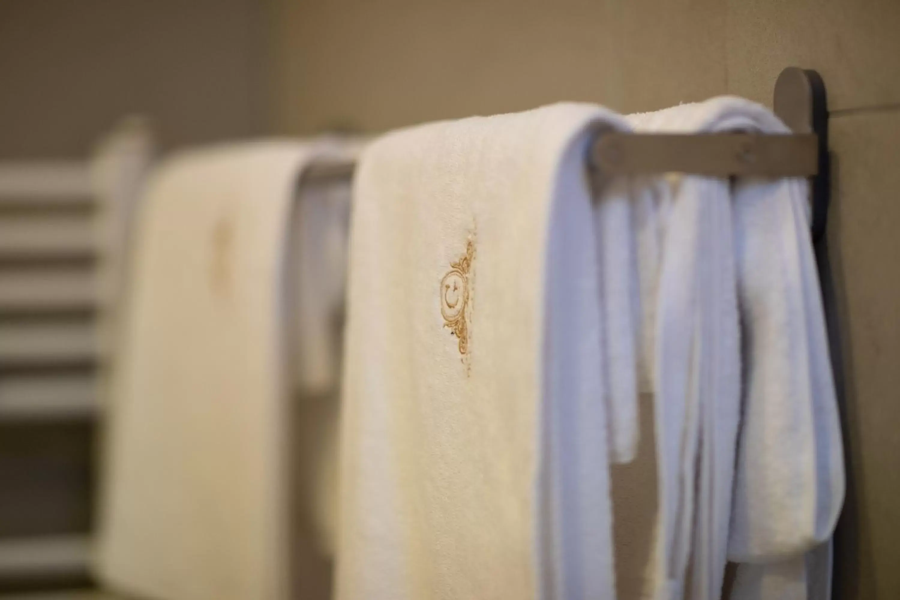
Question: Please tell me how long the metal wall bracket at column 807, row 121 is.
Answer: Approximately 11.8cm.

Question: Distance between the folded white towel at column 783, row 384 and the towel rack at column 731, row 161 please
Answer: I'd say 15.2cm.

